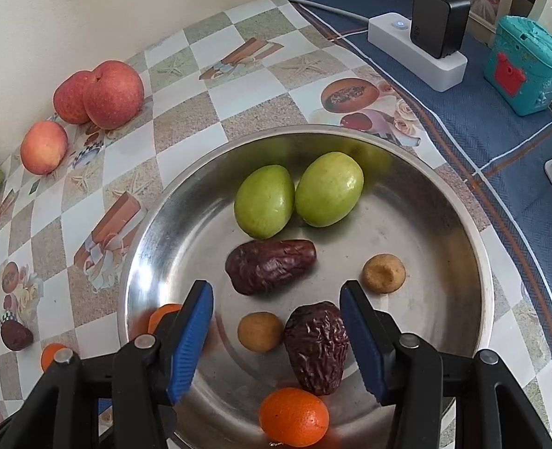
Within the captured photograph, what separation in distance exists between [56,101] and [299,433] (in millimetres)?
427

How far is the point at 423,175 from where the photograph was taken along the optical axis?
0.523ft

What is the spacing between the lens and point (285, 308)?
17.8 centimetres

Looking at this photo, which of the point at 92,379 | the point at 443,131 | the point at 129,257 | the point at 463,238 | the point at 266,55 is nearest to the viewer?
the point at 92,379

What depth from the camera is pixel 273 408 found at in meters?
0.126

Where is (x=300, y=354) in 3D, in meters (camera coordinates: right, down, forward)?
(0.013, 0.068, 0.138)

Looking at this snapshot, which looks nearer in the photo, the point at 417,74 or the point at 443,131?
the point at 443,131

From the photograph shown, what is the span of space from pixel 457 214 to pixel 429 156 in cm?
7.0

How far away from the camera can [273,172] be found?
0.590 ft

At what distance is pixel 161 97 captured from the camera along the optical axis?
0.287 metres

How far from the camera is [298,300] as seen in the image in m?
0.179

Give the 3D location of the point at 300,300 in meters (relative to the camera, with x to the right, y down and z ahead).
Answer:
(0.016, 0.049, 0.178)

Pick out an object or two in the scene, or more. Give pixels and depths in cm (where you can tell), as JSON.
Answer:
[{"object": "teal box", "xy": [529, 66]}, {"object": "steel bowl", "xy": [452, 215], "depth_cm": 14.9}, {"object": "charger", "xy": [420, 43], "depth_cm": 20.6}]

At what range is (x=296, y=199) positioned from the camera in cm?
17.8

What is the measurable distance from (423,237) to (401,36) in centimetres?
20.8

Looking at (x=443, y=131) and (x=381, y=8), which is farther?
(x=381, y=8)

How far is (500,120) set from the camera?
0.636 ft

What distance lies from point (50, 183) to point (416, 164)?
1.283 ft
